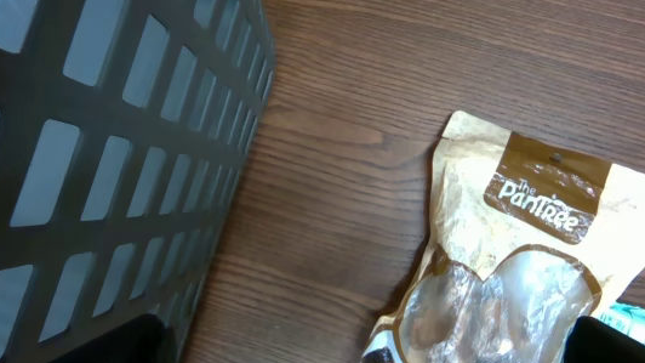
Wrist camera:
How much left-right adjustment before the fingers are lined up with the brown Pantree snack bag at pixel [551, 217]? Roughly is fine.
Right 13 cm.
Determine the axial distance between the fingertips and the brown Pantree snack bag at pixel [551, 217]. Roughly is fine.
Approx. 16 cm.
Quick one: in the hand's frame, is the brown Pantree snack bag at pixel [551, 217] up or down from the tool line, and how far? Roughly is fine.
Down 5 cm.
